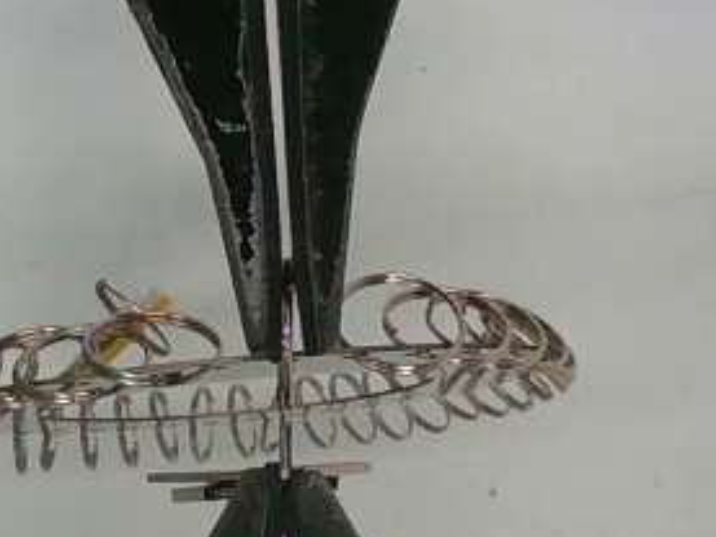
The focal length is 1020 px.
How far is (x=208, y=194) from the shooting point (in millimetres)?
417

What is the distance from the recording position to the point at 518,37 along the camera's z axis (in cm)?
48.9

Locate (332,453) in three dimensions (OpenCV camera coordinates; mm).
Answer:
(-11, 77, 415)

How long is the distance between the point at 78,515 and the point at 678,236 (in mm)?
311

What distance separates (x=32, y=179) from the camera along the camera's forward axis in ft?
1.28

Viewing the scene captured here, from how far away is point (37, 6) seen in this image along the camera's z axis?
40.6 cm

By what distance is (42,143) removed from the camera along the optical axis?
39.6cm

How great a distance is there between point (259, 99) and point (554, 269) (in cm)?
36.2

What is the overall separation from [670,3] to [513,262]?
0.17 m

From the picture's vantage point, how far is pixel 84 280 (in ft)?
1.28

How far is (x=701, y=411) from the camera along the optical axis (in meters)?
0.49

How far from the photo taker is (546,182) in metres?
0.48

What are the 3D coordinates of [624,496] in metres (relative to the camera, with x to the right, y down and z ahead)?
(0.122, 0.105, 0.464)

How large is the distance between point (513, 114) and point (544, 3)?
6.0 centimetres

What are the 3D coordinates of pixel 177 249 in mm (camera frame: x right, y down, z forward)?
(-73, -7, 407)

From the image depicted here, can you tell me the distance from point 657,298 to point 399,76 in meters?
0.16

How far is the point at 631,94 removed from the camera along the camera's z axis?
0.51 metres
